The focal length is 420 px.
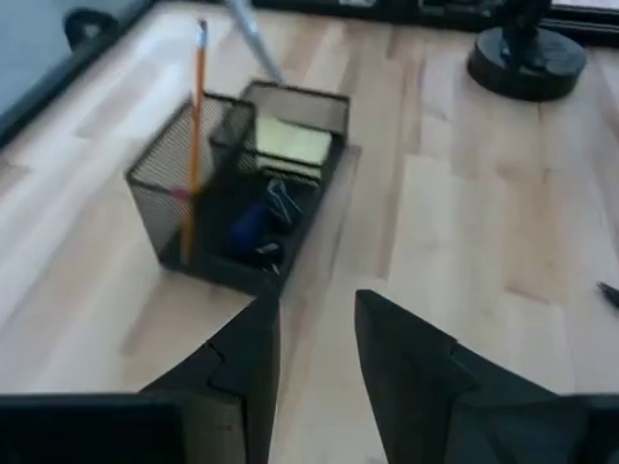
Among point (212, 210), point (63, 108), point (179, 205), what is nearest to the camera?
point (179, 205)

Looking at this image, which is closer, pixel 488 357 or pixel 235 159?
pixel 488 357

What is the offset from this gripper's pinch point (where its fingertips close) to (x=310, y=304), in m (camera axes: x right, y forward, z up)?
(-0.003, 0.206, -0.035)

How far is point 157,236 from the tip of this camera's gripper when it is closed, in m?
0.224

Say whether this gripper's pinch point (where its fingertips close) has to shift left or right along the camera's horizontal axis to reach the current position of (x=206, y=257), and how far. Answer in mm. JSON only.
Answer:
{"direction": "left", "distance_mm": 81}

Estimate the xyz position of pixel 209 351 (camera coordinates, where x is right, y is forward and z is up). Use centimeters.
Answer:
(-1.7, 7.0, -2.0)

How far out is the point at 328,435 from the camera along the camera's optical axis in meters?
0.258

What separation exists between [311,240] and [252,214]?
5.6cm

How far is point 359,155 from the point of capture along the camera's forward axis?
42.6 cm

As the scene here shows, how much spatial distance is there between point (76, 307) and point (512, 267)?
34.3 cm

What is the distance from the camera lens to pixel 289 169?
1.180ft

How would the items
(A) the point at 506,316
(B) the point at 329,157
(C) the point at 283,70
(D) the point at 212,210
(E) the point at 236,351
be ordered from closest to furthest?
(E) the point at 236,351, (A) the point at 506,316, (D) the point at 212,210, (B) the point at 329,157, (C) the point at 283,70

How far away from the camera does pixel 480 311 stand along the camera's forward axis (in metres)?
0.318

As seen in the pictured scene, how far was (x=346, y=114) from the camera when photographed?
41.2cm

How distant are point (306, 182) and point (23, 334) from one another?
0.821 ft

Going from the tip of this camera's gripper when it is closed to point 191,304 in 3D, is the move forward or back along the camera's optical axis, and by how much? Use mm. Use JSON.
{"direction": "forward", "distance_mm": 201}

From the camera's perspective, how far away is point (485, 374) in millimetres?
65

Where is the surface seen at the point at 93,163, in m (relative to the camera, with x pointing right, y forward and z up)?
(-0.218, 0.406, 0.070)

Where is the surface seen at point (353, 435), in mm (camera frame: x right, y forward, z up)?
(27, 259, -126)

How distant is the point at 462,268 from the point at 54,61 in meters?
2.500

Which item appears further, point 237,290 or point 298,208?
point 298,208

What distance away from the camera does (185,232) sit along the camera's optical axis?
31.2cm

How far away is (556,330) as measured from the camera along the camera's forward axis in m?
0.310

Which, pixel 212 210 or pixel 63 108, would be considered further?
pixel 63 108

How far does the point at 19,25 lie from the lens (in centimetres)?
234.5

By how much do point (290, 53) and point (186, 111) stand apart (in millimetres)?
288

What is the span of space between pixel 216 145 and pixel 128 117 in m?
0.191
